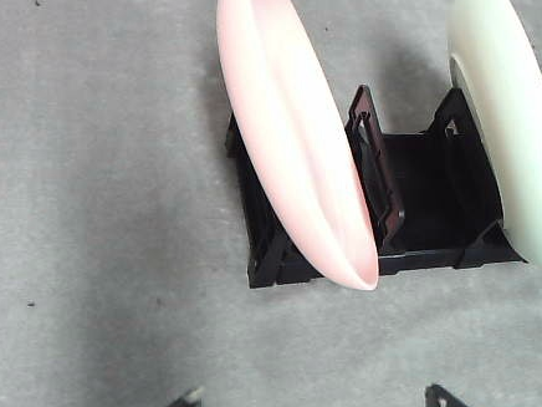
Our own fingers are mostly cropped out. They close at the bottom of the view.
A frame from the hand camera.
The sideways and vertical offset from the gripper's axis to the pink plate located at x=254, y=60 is 0.03 m left and 0.07 m up.
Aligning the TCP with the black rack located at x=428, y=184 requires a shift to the right.
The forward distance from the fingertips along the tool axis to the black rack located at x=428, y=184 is 0.34 m.
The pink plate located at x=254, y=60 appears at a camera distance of 0.26 m.
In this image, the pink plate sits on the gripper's left.
